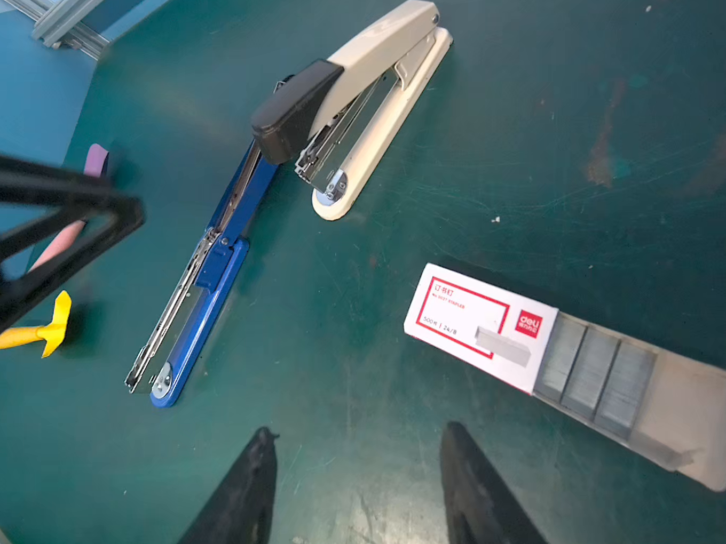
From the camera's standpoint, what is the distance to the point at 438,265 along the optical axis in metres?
0.217

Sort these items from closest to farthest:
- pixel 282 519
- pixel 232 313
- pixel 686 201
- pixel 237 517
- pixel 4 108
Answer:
pixel 237 517 → pixel 686 201 → pixel 282 519 → pixel 232 313 → pixel 4 108

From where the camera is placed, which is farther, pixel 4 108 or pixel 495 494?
pixel 4 108

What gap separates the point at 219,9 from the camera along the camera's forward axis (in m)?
0.445

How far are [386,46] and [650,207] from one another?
16.4cm

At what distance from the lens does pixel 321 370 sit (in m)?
0.245

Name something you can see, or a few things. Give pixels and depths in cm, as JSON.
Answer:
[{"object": "blue stapler", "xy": [197, 282], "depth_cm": 29.3}, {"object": "staples", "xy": [595, 378], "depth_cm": 16.5}]

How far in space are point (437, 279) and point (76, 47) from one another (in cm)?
86.0

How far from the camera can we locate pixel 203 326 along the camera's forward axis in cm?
30.4

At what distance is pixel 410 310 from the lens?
0.205 meters

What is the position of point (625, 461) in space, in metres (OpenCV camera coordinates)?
(0.108, 0.072, 0.159)

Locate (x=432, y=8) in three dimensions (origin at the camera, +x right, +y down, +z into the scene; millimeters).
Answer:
(45, -161, 222)

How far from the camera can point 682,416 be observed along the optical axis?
15.1 centimetres

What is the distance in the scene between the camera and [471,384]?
0.195 metres

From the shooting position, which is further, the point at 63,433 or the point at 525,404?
the point at 63,433

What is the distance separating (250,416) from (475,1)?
321mm

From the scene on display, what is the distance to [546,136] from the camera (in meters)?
0.200

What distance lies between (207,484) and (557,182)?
0.300 meters
